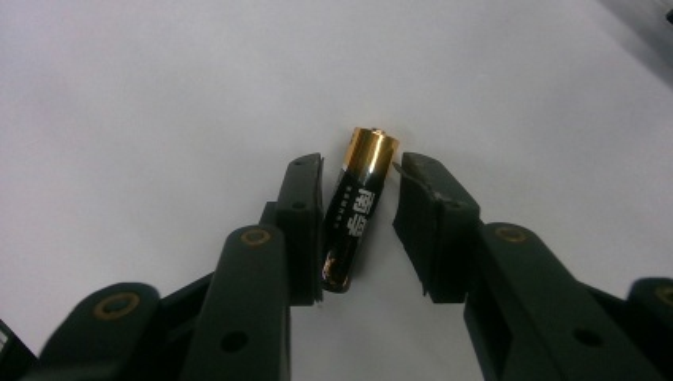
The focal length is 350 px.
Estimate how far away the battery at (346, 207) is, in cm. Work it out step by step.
Physical span ≈ 1.3 cm
Opposite edges: (330, 201), (371, 216)
Span in pixels = √((371 - 330)² + (216 - 201)²) = 44 px
Distance = focal length × physical span / span in pixels = 350 × 1.3 / 44 = 10.3 cm
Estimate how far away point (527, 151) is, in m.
0.108
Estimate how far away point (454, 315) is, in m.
0.112
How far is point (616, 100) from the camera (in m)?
0.104
